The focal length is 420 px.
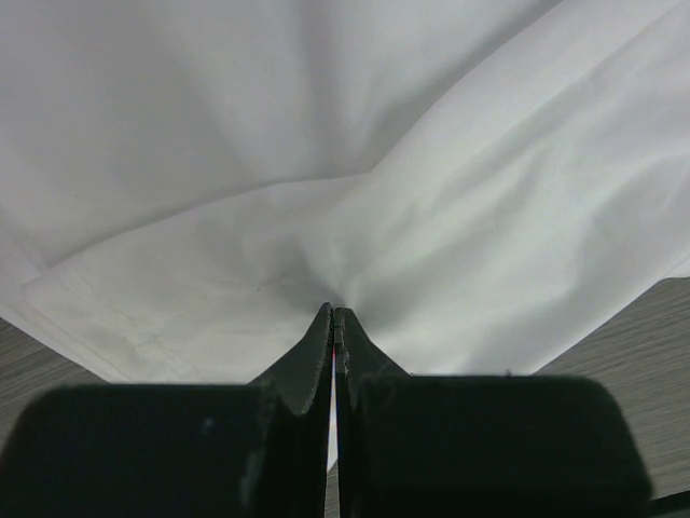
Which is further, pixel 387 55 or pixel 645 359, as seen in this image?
pixel 645 359

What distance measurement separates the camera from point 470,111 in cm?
11.9

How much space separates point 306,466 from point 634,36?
131mm

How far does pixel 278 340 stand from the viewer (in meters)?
0.16

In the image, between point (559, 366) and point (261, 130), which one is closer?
point (261, 130)

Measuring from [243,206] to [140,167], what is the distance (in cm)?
3.2

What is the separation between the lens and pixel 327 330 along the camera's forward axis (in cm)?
11.5

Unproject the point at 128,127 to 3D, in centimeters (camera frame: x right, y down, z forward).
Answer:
(-6.2, -3.8, 12.0)

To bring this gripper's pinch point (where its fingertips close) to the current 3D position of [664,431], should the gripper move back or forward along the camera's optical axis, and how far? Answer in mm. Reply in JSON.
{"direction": "forward", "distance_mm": 51}

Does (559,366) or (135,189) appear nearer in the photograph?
(135,189)

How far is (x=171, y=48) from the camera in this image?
0.359 feet

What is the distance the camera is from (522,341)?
0.16 metres

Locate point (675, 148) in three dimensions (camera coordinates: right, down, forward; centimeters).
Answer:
(10.0, -3.4, 12.7)

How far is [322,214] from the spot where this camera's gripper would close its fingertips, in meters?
0.04

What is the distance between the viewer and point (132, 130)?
0.393 ft

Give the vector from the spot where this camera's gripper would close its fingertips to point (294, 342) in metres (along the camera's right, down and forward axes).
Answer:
(-0.016, 0.012, 0.009)

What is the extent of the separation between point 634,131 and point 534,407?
4.93 inches

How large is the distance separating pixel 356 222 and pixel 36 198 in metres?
0.10

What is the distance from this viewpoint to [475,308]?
155mm

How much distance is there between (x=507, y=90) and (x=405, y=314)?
0.08m

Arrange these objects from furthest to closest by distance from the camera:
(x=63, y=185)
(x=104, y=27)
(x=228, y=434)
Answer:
1. (x=63, y=185)
2. (x=104, y=27)
3. (x=228, y=434)

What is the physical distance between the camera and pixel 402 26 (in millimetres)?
107

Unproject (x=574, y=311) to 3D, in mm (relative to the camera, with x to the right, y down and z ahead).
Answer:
(85, 19, 156)

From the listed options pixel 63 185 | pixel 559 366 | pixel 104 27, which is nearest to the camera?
pixel 104 27

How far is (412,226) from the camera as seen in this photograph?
0.444ft

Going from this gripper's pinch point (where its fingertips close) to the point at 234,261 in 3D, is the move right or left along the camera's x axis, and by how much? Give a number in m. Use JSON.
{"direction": "left", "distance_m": 0.034}
